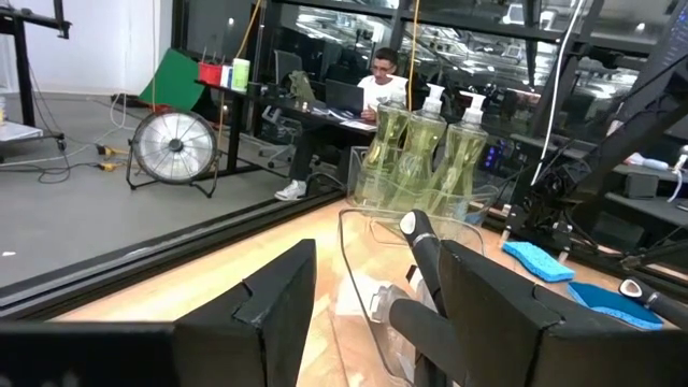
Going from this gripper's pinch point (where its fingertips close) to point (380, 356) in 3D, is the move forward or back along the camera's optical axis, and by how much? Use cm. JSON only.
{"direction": "forward", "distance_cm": 22.0}

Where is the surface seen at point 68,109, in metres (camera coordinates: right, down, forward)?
(-3.107, -0.981, 3.832)

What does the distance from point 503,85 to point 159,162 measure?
301.9 centimetres

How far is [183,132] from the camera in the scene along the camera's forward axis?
2483 mm

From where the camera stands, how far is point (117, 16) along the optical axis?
4.006 metres

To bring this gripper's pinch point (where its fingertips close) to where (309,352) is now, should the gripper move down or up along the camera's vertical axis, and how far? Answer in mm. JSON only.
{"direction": "down", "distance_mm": 124}

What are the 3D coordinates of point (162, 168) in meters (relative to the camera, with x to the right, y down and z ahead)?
(-1.282, -0.201, 2.408)

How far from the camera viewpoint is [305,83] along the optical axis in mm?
2972

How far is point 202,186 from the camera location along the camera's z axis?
2.659 m

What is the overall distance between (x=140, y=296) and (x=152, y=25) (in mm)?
5090

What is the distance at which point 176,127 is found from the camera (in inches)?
97.29

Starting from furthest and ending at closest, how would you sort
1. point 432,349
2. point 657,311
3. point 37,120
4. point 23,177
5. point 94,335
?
point 37,120 > point 23,177 > point 657,311 > point 432,349 > point 94,335

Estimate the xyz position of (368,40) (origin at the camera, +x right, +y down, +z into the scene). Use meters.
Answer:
(0.220, -1.634, 3.613)

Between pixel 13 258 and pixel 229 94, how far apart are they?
157.4 centimetres

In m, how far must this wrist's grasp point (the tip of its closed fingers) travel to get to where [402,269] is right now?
0.405

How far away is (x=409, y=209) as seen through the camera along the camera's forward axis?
641 mm

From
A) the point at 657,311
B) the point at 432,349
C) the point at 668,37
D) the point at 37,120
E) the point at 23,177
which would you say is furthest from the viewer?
the point at 37,120

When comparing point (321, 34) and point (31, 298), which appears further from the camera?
point (321, 34)

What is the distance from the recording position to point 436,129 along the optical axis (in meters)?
0.566

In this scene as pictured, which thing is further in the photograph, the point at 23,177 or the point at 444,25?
the point at 444,25

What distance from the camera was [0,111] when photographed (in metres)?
2.535

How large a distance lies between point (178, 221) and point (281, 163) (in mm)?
1475

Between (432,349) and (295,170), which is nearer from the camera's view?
(432,349)

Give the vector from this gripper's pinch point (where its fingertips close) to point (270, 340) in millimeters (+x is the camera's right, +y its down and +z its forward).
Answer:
(-24, 7, -46)

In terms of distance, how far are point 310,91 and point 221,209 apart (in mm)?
1200

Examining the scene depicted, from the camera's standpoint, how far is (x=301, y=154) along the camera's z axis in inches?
114.19

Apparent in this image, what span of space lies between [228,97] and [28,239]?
5.175 ft
